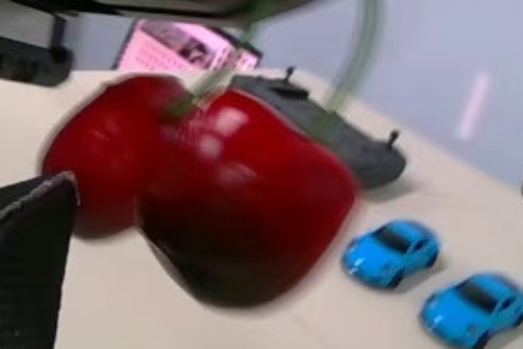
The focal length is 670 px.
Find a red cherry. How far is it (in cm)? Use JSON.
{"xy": [248, 201], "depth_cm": 9.0}
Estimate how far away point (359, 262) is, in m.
0.486
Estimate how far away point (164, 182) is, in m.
0.095
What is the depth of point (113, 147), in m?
0.103
